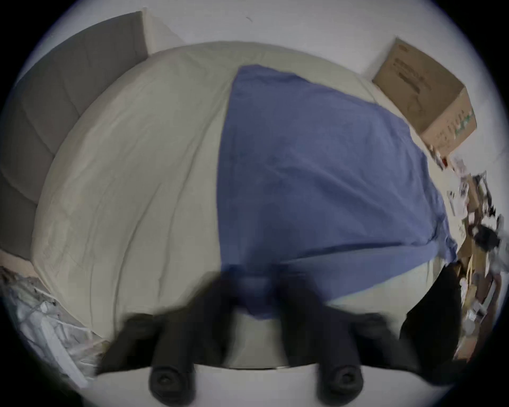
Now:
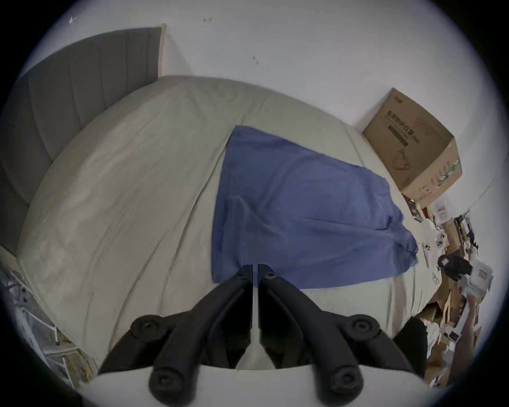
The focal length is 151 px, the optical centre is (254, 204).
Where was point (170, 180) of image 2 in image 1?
[176, 116]
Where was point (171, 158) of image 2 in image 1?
[176, 100]
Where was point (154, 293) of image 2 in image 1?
[162, 236]
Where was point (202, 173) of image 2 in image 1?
[212, 104]
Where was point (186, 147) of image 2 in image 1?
[190, 89]
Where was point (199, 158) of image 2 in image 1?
[207, 94]
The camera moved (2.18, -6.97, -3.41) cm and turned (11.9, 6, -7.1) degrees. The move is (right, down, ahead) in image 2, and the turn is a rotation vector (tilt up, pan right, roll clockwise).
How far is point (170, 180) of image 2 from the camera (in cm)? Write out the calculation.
Match in image 1: (176, 116)
Lens distortion: too large to triangulate
Depth ≈ 23.6 cm
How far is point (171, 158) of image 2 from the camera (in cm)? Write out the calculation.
Match in image 1: (176, 100)
Lens distortion: too large to triangulate
Depth ≈ 26.3 cm
